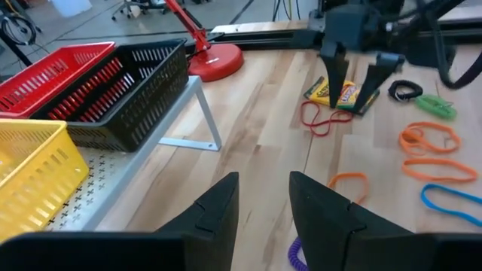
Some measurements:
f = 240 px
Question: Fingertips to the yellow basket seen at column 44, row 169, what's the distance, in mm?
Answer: 191

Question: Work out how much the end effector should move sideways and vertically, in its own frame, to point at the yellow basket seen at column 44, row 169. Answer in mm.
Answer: left 171, down 35

